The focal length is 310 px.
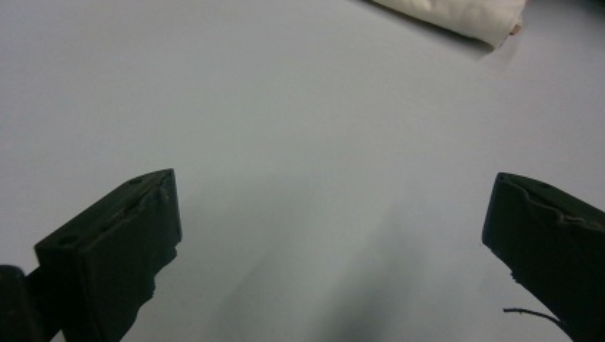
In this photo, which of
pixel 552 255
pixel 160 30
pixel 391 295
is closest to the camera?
pixel 552 255

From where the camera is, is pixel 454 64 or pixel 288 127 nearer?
pixel 288 127

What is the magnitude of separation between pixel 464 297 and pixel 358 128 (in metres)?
0.099

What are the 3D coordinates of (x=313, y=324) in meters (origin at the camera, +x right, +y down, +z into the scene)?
(0.004, 0.058, 0.117)

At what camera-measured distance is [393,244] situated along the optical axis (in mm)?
140

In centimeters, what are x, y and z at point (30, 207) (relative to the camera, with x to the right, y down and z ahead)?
(-11.8, 1.6, 13.3)

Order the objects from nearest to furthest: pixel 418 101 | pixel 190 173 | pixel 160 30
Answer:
pixel 190 173, pixel 418 101, pixel 160 30

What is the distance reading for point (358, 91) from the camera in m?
0.199

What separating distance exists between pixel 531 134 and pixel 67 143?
26.3cm

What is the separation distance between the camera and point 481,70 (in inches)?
8.98

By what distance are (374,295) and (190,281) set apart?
7.4 centimetres

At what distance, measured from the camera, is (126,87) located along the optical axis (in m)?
0.183

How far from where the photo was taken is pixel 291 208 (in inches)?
5.72

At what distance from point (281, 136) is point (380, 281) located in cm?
8.9

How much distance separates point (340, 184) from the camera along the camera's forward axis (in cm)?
15.5

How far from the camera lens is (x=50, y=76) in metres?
0.183

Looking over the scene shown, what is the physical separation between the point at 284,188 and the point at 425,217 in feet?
0.229

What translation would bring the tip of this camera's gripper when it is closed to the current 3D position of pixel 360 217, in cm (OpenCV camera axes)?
(1.8, 1.4, 3.2)

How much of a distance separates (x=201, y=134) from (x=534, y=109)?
0.216 metres

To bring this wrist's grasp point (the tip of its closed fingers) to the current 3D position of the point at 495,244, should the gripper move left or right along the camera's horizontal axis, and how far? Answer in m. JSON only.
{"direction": "right", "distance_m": 0.043}

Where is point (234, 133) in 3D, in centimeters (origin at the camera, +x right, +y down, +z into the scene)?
(-3.7, -2.1, 17.0)

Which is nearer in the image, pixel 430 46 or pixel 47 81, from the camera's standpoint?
pixel 47 81

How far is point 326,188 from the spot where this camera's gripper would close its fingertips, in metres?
0.040

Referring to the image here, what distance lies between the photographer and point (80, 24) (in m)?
0.217

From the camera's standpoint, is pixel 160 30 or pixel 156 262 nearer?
pixel 156 262

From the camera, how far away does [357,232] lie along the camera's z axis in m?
0.141

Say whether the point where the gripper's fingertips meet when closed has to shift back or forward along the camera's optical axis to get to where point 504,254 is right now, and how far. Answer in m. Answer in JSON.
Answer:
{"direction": "back", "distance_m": 0.032}
